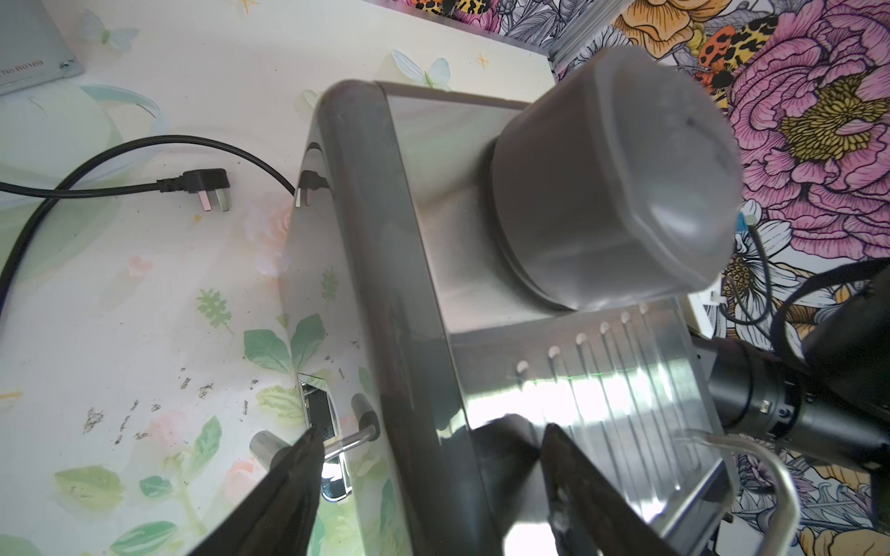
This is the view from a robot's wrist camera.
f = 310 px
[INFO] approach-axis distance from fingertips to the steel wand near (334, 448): 0.023 m
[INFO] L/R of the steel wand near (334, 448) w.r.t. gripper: left
